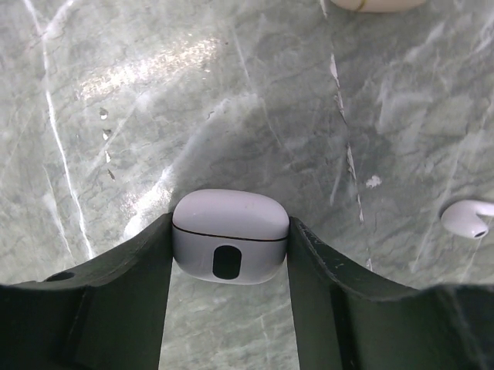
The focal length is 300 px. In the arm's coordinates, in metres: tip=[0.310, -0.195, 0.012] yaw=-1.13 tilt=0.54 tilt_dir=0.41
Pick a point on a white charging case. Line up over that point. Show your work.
White charging case: pixel (230, 233)
Where the gripper would land: (234, 222)
Offset right in the image ≈ -0.001 m
Offset up in the image ≈ 0.006 m, ignoring height (the point only appears below the landing spot because of the viewpoint)
Image right, in the arm's axes = (cos(yaw), sin(yaw)) = (cos(-1.13), sin(-1.13)) = (0.427, -0.904)
Image up, in the arm's axes = (-sin(yaw), cos(yaw)) = (0.904, 0.427)
Move = offset right × image right + offset up × image up = -0.001 × (0.427, -0.904) + 0.006 × (0.904, 0.427) = (0.005, 0.003) m
Target = tip + move = (0.310, -0.195) + (0.005, 0.003) = (0.315, -0.192) m
Length of the move = √(0.005² + 0.003²) = 0.006 m
Lined up before moving (within 0.02 m)? 0.006 < 0.02, so yes
